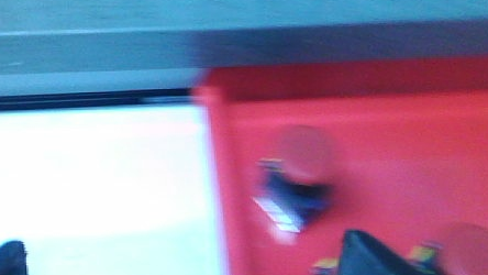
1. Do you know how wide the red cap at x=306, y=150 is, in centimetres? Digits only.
3.2
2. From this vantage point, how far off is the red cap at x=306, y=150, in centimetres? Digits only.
31.3
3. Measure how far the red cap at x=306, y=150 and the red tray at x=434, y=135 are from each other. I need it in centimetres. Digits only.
14.5
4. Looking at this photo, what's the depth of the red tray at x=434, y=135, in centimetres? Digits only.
40.2
